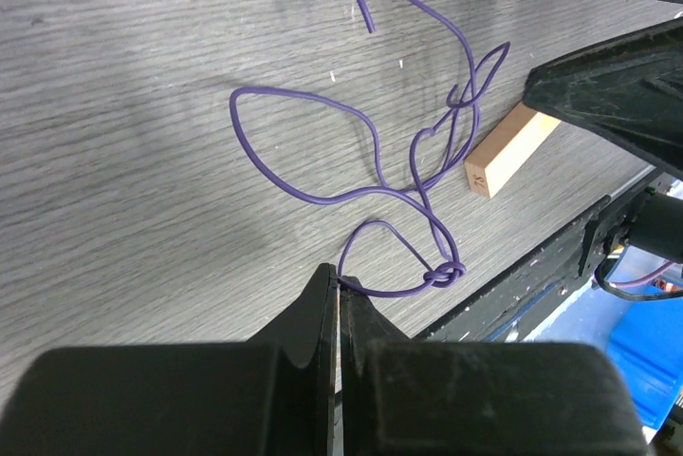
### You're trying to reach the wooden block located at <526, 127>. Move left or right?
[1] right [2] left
[1] right

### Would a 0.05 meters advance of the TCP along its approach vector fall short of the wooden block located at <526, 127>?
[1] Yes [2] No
[1] Yes

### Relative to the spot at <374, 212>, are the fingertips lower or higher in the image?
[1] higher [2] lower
[2] lower

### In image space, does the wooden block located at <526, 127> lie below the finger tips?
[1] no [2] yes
[1] no

